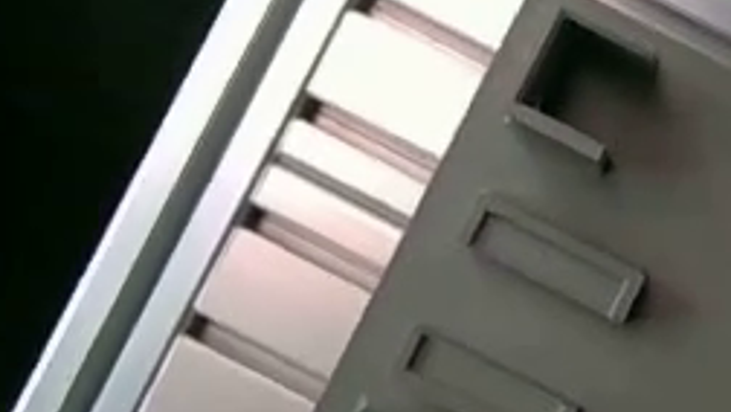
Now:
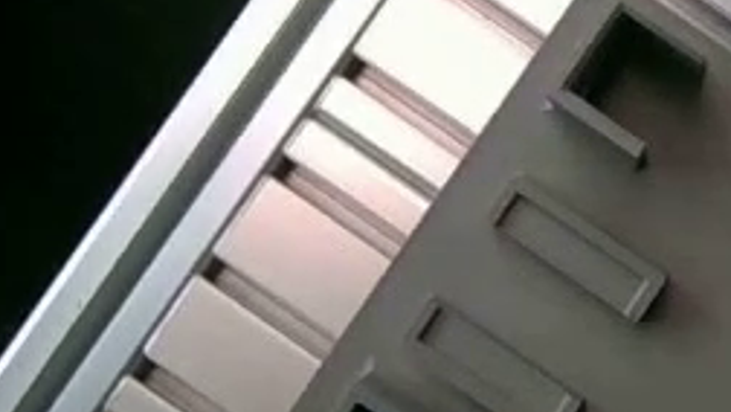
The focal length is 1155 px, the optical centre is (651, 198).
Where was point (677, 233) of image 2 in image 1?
[651, 230]
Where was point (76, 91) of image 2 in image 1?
[55, 163]
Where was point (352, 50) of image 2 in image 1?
[306, 91]
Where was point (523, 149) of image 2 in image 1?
[486, 166]
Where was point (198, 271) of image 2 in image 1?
[182, 329]
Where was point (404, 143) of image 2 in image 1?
[370, 176]
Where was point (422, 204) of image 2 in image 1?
[394, 234]
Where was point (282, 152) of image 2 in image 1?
[250, 200]
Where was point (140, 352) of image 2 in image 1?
out of view
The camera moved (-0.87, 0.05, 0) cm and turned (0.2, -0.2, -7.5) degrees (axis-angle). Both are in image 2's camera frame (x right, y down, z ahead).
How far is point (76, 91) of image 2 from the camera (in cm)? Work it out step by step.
In image 1: (55, 163)
Lens distortion: small
Without the rotation = (55, 163) rotated by (-0.2, 0.2, 7.5) degrees = (70, 90)
Parallax in x = 70 − 76 = -6 px, too small to triangulate
Estimated depth ≈ 122.0 cm
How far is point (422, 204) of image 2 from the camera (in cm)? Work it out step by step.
In image 1: (394, 234)
Lens distortion: small
Without the rotation = (394, 234) rotated by (-0.2, 0.2, 7.5) degrees = (395, 204)
Parallax in x = 395 − 422 = -27 px
Pixels from centre = 395 − 651 = -256 px
Depth = (focal length × move right − pixels from centre × move ahead) ÷ parallax = (1155 × (-0.87) − (-256) × 0) ÷ (-27) = (-1004.85 − 0) ÷ (-27) = -1004.85 ÷ (-27) = 37.2 cm
